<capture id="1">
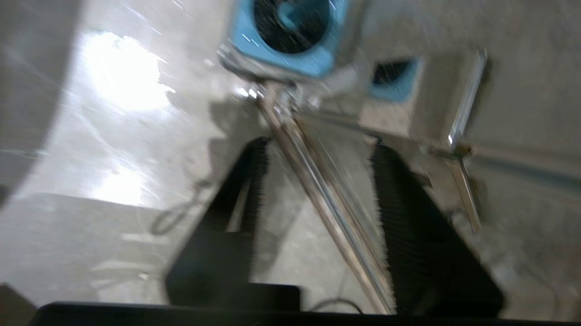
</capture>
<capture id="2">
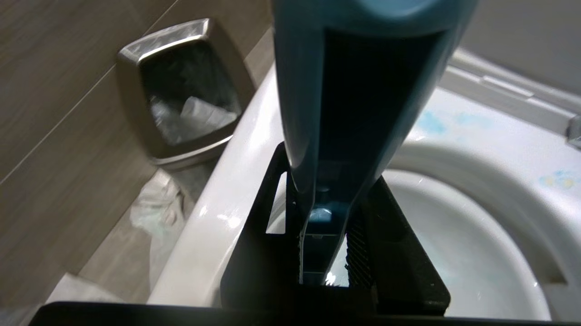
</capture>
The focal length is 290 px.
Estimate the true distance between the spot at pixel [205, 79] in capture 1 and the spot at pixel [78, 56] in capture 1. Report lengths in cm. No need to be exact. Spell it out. Fifteen centimetres.
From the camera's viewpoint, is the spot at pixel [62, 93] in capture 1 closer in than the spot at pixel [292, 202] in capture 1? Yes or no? Yes.
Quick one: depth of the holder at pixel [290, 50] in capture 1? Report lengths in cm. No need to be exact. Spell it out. Twenty-seven centimetres.
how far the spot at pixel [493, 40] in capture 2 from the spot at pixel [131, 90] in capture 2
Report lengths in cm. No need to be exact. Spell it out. Forty-three centimetres.
